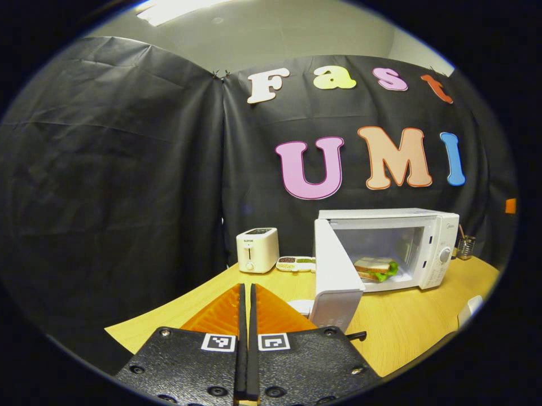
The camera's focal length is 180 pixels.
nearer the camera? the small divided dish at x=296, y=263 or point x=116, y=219 Point x=116, y=219.
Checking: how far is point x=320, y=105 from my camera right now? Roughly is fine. 71 cm.
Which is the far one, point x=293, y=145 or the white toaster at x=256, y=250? Point x=293, y=145.
